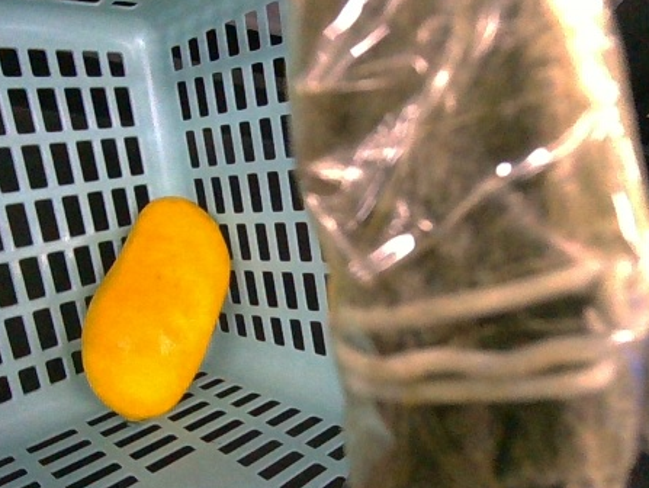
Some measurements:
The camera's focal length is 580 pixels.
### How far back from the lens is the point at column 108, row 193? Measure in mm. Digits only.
329

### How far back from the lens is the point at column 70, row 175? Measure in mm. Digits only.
319

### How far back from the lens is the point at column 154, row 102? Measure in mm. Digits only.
332

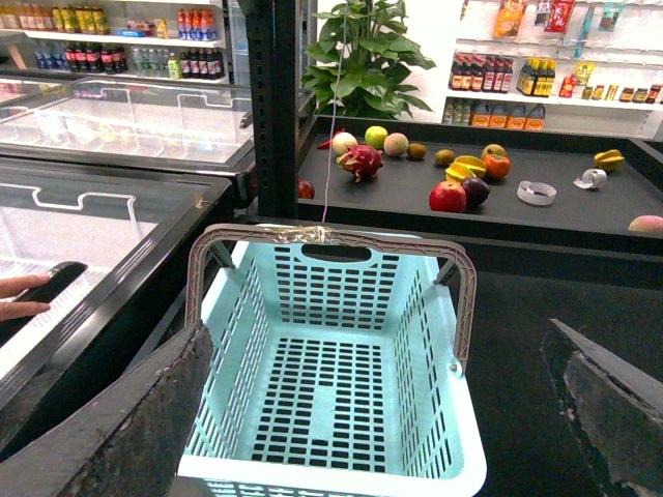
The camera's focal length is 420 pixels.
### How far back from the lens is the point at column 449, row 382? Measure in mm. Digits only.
412

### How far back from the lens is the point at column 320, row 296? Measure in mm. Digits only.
690

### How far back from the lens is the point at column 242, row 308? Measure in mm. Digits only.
568

